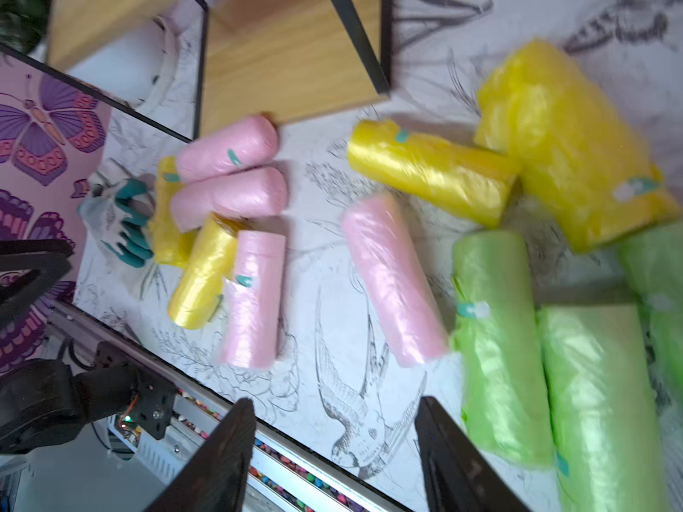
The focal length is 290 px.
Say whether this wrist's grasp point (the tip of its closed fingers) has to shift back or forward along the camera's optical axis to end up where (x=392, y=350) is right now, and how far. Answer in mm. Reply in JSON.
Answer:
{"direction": "forward", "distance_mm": 143}

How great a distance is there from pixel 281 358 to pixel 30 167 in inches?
23.46

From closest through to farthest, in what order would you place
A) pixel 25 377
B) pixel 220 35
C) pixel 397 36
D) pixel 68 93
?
pixel 397 36 < pixel 25 377 < pixel 220 35 < pixel 68 93

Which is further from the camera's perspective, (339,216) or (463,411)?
(339,216)

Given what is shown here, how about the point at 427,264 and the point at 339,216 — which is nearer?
the point at 427,264

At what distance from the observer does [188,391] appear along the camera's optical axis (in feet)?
1.263

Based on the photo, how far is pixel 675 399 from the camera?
181 millimetres

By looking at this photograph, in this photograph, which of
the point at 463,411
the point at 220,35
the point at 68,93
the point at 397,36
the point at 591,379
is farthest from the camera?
the point at 68,93

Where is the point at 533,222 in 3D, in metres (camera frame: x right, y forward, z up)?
(0.153, 0.233, 0.025)

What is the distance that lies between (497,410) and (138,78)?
61.6cm

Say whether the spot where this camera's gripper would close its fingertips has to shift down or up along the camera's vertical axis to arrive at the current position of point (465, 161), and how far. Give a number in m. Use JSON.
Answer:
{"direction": "up", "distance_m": 0.115}

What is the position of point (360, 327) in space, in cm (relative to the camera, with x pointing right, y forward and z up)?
(1.9, 29.1, -6.7)

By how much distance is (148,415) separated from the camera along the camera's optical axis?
1.314ft

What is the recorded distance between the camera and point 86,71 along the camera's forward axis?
405 mm

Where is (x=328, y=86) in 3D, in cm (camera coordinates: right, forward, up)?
(-1.5, 32.0, 17.7)

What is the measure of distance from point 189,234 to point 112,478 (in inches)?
14.96

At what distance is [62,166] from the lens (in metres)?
0.551

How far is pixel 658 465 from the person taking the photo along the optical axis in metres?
0.169

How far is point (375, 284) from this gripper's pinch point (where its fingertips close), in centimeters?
15.2

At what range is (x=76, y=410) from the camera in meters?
0.344

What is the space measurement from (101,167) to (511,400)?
2.256ft

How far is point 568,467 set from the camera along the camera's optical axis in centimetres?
18.4

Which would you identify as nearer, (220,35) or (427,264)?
(427,264)

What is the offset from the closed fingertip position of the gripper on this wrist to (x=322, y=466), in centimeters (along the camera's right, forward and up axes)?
(-1.8, 20.2, -15.2)

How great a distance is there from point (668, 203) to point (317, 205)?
0.874 feet

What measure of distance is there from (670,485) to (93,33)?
0.511m

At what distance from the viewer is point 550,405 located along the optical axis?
0.194 m
